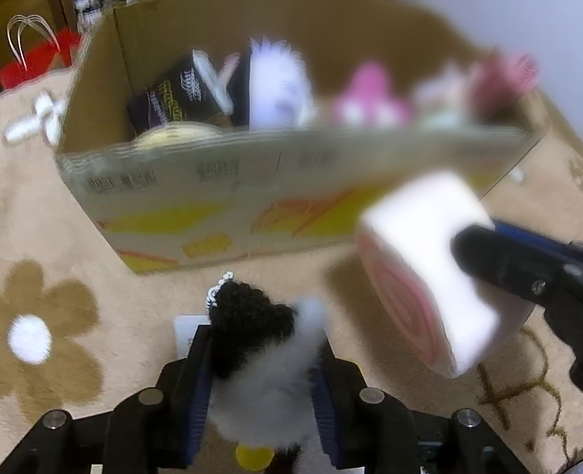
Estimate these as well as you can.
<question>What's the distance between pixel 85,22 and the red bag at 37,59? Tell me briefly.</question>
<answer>Pixel 85,22 and the red bag at 37,59 are 0.410 m apart.</answer>
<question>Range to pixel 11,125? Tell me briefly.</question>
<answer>The camera sees pixel 11,125 at a depth of 0.218 m.</answer>
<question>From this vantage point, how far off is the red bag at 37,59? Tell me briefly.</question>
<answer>The distance between the lens and the red bag at 37,59 is 0.503 m.</answer>
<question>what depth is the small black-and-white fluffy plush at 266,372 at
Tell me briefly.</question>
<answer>Looking through the camera, the small black-and-white fluffy plush at 266,372 is about 0.093 m away.</answer>
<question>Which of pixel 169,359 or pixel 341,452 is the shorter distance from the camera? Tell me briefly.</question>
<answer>In the comparison between pixel 169,359 and pixel 341,452, the closer to the camera is pixel 341,452.</answer>
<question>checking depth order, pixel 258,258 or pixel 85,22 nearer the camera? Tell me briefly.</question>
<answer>Pixel 258,258 and pixel 85,22 differ in depth, and the closer of them is pixel 258,258.</answer>
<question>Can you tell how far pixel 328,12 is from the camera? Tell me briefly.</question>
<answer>In camera coordinates, pixel 328,12 has a depth of 0.210 m.</answer>
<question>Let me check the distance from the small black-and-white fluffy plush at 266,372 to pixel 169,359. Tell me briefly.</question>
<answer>The distance from the small black-and-white fluffy plush at 266,372 to pixel 169,359 is 0.091 m.</answer>
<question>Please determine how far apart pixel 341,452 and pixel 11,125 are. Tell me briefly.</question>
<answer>The real-world distance between pixel 341,452 and pixel 11,125 is approximately 0.361 m.</answer>
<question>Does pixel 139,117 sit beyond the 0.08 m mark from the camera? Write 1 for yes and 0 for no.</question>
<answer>1</answer>
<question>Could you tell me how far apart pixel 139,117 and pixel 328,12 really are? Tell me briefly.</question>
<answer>A straight line from pixel 139,117 to pixel 328,12 would be 0.163 m long.</answer>
